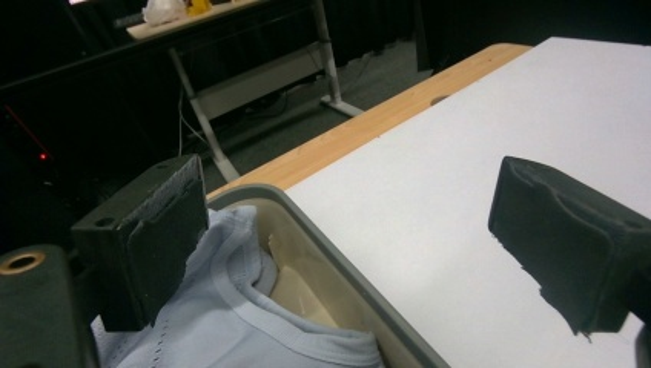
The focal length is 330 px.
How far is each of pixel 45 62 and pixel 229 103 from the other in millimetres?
710

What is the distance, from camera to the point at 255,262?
10.37 inches

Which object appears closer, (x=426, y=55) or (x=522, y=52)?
(x=522, y=52)

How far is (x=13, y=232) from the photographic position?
1106 mm

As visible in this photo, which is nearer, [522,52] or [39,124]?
[522,52]

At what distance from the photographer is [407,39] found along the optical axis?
260.3 centimetres

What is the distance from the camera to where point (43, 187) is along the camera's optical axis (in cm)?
116.5

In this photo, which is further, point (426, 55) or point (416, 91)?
point (426, 55)

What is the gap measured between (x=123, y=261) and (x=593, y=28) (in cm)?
115.6

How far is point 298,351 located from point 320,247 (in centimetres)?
5.7

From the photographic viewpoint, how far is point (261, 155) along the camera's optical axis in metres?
1.740

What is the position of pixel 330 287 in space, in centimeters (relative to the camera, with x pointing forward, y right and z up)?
(21.3, 0.3, -6.6)

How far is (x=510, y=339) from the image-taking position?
8.43 inches

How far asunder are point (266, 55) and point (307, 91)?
569mm

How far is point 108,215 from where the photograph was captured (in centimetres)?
6.6

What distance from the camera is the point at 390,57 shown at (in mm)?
2430

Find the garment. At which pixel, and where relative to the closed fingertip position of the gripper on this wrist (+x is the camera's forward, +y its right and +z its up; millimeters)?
[223, 322], offset (98, -74, -86)

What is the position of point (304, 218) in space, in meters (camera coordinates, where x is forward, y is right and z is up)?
(0.208, -0.013, -0.021)
